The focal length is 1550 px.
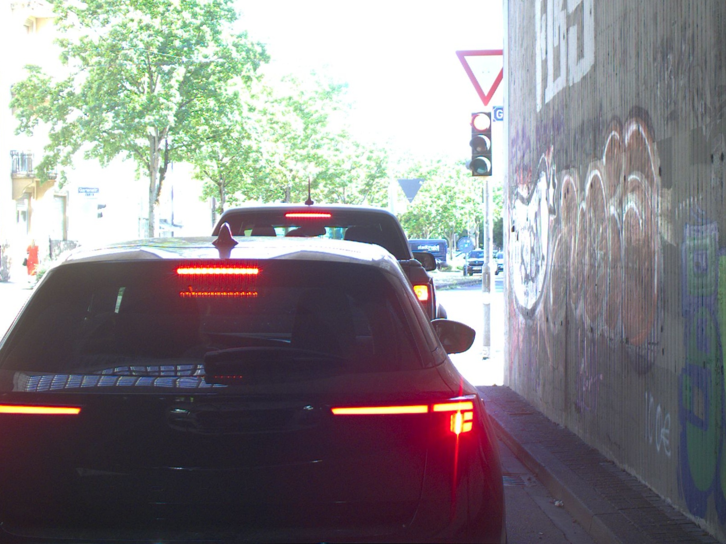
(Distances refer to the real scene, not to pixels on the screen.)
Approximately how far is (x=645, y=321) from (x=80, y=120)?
47840mm

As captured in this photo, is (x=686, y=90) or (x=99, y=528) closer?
(x=99, y=528)

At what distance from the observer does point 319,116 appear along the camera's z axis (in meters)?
77.6

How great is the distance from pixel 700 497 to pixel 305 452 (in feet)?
13.6

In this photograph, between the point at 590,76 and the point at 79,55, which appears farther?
the point at 79,55

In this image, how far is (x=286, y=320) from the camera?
4.80 metres

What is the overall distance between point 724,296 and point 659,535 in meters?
1.26

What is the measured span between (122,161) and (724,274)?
5567 centimetres

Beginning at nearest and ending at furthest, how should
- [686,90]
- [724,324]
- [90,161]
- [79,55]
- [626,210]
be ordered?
[724,324] < [686,90] < [626,210] < [79,55] < [90,161]

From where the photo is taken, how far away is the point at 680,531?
7836 mm

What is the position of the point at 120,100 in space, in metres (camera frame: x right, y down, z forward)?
(-8.47, -5.94, 54.27)

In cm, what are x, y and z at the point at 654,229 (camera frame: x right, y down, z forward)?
(173, -25, 922)

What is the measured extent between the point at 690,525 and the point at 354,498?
13.2 ft

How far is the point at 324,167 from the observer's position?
78.1 m

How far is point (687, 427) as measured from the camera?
8311 mm

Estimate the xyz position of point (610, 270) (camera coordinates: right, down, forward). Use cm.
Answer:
(170, -1, 1070)

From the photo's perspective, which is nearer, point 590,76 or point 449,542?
point 449,542

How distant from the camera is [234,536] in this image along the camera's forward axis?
167 inches

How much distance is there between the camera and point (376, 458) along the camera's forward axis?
4345mm

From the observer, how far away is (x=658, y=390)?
9074 millimetres

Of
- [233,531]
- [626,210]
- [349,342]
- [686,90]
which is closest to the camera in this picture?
[233,531]

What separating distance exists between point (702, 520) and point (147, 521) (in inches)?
169

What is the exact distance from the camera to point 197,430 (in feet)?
13.9
